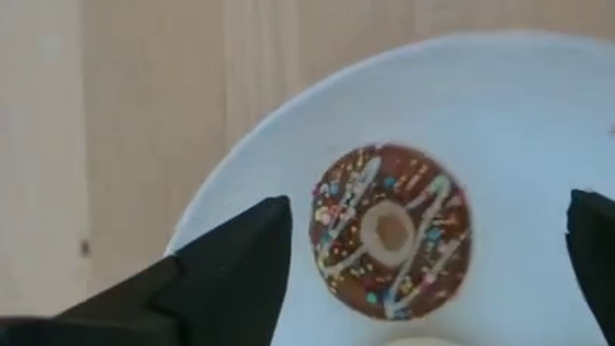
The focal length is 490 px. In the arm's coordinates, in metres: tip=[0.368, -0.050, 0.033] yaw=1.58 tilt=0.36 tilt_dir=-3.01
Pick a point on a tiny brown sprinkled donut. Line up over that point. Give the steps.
Tiny brown sprinkled donut: at (392, 231)
Going straight down, the gripper lands at: (423, 196)
Gap right in the image ≈ -0.008 m
Gap up in the image ≈ -0.009 m
Image right, in the arm's axes = (cos(yaw), sin(yaw)) = (cos(1.58), sin(1.58)) = (-0.009, 1.000)
Image up, in the arm's axes = (-sin(yaw), cos(yaw)) = (-1.000, -0.009)
Move = gap right × image right + gap up × image up = -0.008 × (-0.009, 1.000) + (-0.009) × (-1.000, -0.009) = (0.009, -0.008) m
New position = tip + move = (0.368, -0.050) + (0.009, -0.008) = (0.377, -0.058) m
Length of the move = √(0.009² + (-0.008)²) = 0.012 m
Lined up already (within 0.02 m)? 0.012 < 0.02, so yes
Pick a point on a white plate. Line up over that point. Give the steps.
White plate: at (603, 145)
Going straight down, the gripper lands at: (423, 196)
Gap right in the image ≈ 0.054 m
Gap up in the image ≈ 0.012 m
Image right, in the arm's axes = (cos(yaw), sin(yaw)) = (cos(1.58), sin(1.58)) = (-0.009, 1.000)
Image up, in the arm's axes = (-sin(yaw), cos(yaw)) = (-1.000, -0.009)
Move = gap right × image right + gap up × image up = 0.054 × (-0.009, 1.000) + 0.012 × (-1.000, -0.009) = (-0.012, 0.054) m
New position = tip + move = (0.368, -0.050) + (-0.012, 0.054) = (0.356, 0.004) m
Length of the move = √((-0.012)² + 0.054²) = 0.055 m
Lined up already (within 0.02 m)? 0.055 ≥ 0.02, so no
